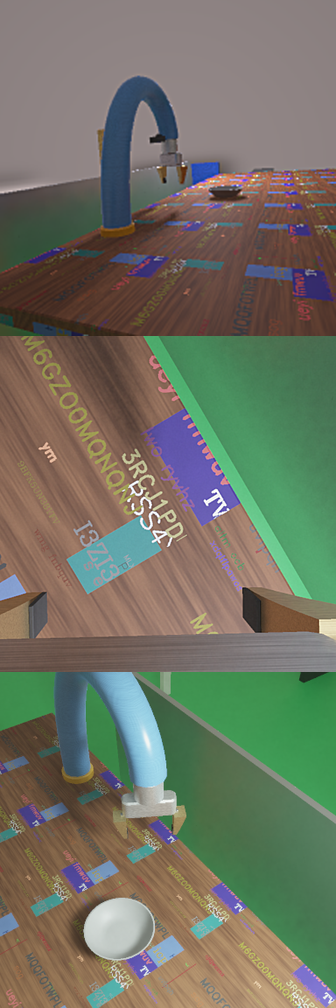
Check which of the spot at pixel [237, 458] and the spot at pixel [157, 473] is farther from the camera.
the spot at pixel [237, 458]
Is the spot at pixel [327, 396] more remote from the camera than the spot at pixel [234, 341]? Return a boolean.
false
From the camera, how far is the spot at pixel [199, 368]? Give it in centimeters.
84.0 centimetres
